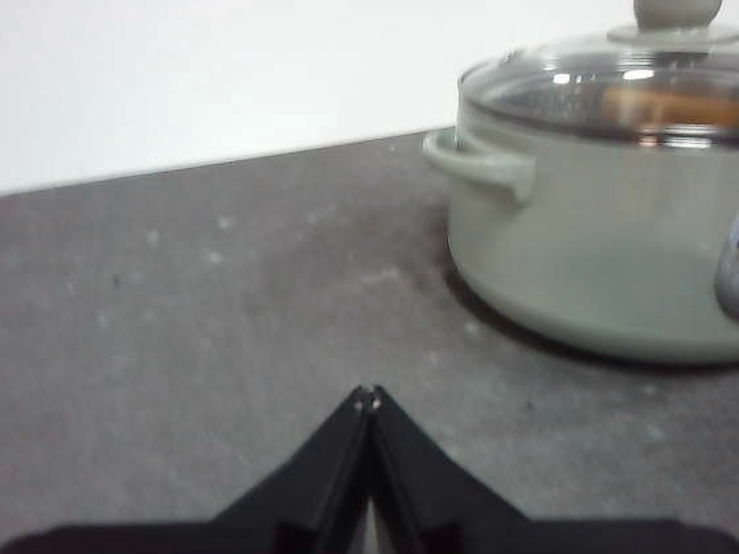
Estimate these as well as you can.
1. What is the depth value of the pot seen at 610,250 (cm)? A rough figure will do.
30 cm.
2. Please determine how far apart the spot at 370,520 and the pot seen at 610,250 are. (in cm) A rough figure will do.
17 cm.
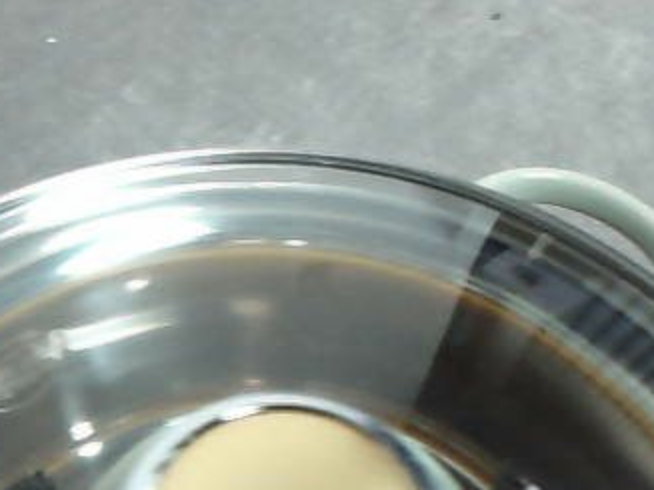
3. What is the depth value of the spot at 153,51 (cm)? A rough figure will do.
45 cm.
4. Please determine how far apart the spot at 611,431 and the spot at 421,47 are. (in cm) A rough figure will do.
29 cm.
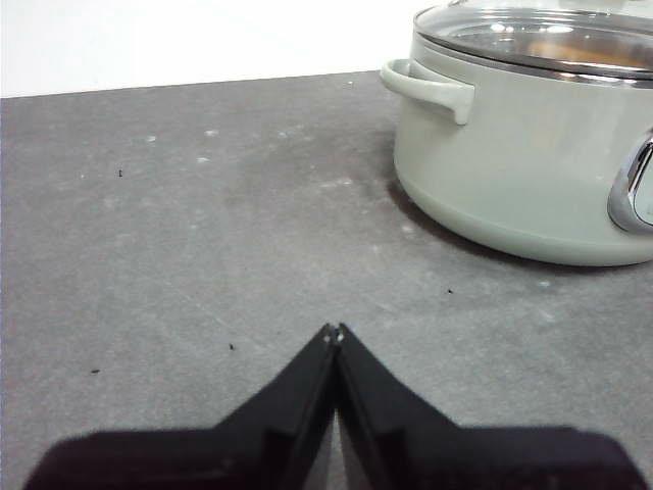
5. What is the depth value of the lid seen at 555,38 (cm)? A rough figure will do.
42 cm.
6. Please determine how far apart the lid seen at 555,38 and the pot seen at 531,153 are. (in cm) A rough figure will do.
21 cm.
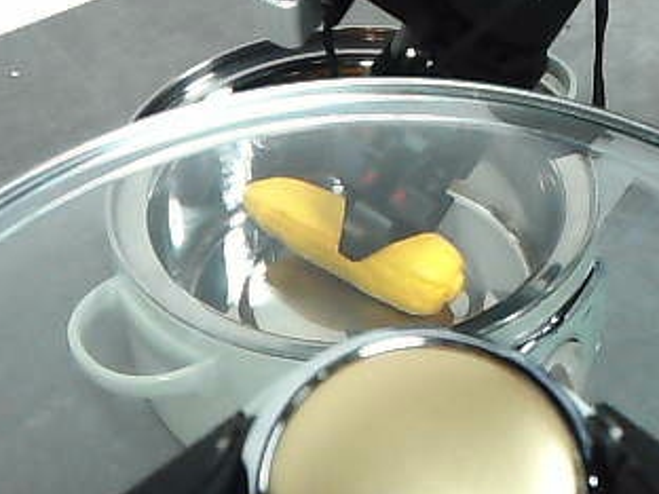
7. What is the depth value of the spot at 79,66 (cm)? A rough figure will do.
78 cm.
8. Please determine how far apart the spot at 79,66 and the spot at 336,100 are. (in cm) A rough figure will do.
60 cm.
